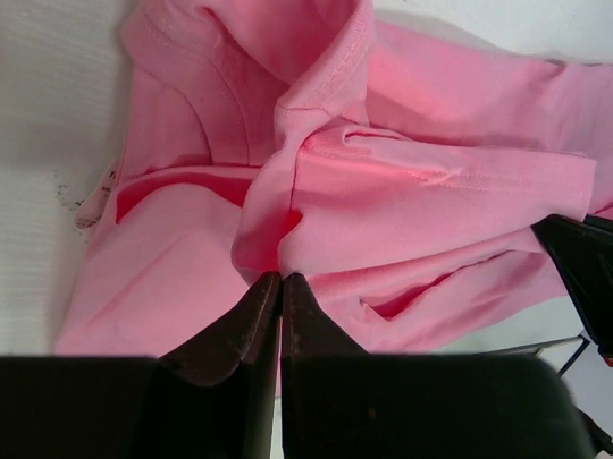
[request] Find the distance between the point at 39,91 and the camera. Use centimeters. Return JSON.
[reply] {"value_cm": 14.8}
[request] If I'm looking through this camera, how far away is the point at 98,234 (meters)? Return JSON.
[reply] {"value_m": 0.175}
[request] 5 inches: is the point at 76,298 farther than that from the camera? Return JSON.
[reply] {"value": true}
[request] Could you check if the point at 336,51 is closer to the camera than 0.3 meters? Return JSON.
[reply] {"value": true}
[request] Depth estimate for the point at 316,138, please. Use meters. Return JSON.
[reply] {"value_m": 0.165}
